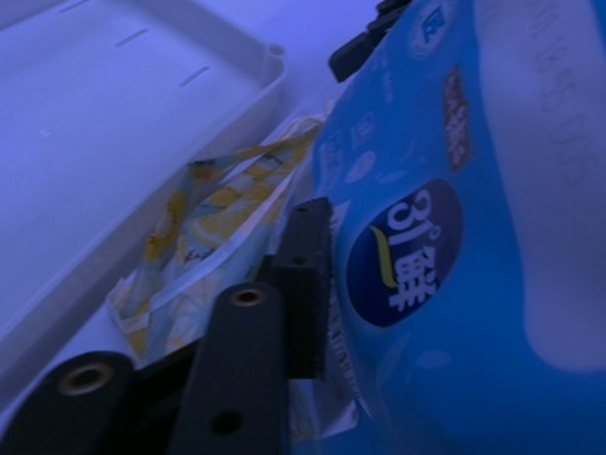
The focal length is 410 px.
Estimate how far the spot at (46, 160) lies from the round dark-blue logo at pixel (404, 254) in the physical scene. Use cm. 28.3 centimeters
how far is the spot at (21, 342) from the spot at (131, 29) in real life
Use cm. 27.2 centimeters
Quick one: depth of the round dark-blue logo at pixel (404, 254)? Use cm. 8.0 centimeters
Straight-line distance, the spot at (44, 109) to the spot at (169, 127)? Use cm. 8.2 centimeters
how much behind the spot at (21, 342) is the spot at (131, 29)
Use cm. 15.1 centimeters
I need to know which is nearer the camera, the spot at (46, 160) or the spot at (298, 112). The spot at (46, 160)
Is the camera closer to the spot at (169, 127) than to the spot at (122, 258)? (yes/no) No
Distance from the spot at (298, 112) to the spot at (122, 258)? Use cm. 19.2 centimeters
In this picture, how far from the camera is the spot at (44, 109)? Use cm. 30.6 centimeters
